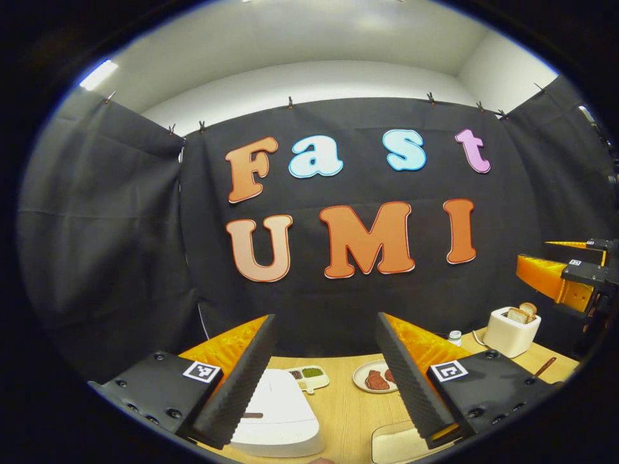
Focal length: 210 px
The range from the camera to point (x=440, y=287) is 72 centimetres.
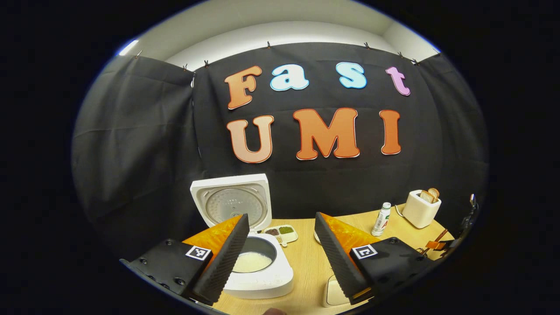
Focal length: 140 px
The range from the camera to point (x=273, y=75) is 78 centimetres.
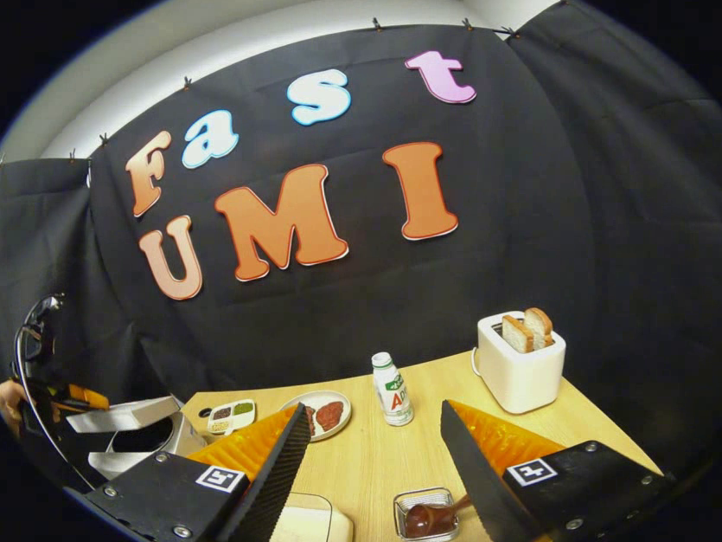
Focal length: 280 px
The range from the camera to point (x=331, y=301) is 83 centimetres.
